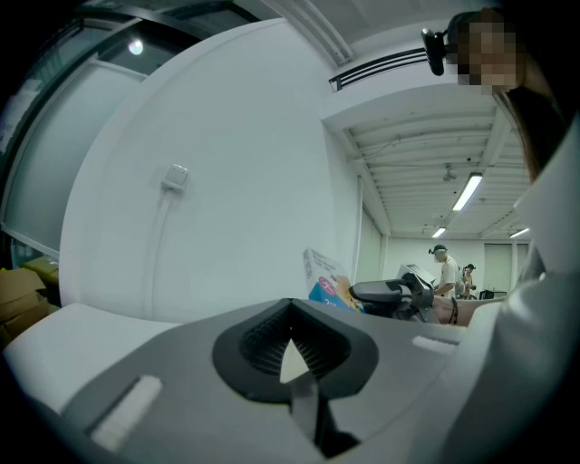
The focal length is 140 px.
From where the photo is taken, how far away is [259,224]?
0.681m

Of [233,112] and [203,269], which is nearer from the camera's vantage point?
[203,269]

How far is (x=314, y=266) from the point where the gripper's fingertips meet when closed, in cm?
10.0

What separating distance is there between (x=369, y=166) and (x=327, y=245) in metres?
1.674

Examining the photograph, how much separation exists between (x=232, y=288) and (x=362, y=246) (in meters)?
2.516

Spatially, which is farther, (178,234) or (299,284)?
(299,284)

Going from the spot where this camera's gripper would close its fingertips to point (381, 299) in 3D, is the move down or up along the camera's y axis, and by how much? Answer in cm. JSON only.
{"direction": "down", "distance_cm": 5.0}

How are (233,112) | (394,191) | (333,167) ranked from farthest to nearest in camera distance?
(394,191), (333,167), (233,112)

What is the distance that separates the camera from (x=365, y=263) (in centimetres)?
269.9

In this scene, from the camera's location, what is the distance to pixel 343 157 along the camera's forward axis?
4.946 feet

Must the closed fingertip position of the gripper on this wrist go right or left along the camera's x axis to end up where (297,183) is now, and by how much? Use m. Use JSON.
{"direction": "right", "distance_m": 0.046}

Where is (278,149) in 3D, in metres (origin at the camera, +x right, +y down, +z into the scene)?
(-0.068, -0.497, 0.766)

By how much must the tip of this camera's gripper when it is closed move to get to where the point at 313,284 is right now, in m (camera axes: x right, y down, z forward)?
(0.025, 0.021, 0.072)

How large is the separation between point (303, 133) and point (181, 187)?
949mm

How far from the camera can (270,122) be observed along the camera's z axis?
71.2cm

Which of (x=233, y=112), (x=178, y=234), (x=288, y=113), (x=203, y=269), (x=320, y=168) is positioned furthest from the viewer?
(x=320, y=168)

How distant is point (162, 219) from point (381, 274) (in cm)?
490.2

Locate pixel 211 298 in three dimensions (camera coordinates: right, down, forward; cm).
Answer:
(-33.1, 28.9, 50.0)

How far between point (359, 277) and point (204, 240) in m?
2.692

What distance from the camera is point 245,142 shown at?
60.6 cm

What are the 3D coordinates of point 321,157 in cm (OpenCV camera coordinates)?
(28.3, -66.2, 112.4)

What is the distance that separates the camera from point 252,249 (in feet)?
2.135

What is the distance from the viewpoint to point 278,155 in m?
0.766

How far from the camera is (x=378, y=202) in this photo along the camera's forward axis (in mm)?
2530

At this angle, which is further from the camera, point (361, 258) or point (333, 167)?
point (361, 258)

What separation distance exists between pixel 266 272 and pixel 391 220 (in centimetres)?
408.6

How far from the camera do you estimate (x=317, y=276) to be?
189 mm
